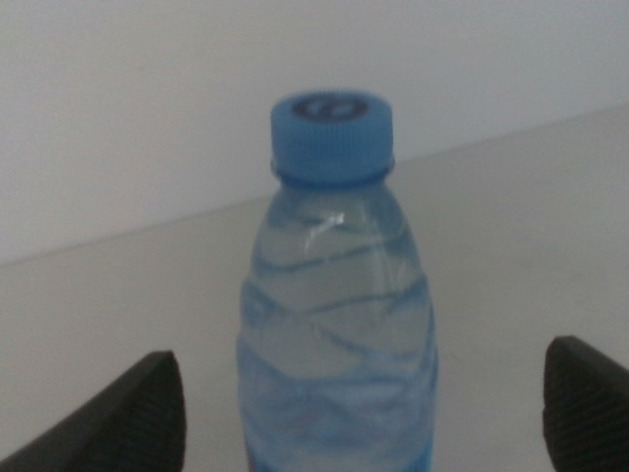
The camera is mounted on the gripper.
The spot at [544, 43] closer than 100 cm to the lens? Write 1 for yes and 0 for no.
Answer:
1
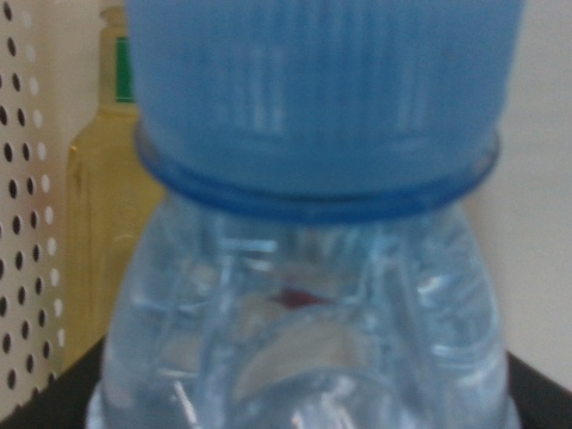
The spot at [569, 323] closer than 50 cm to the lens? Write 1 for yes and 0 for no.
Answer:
1
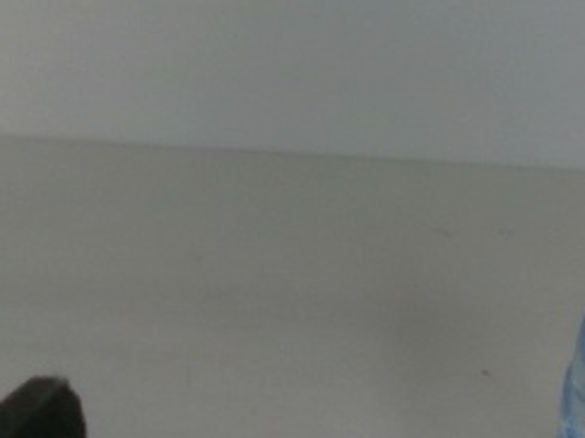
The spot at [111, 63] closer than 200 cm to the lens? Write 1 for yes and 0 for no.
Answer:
1
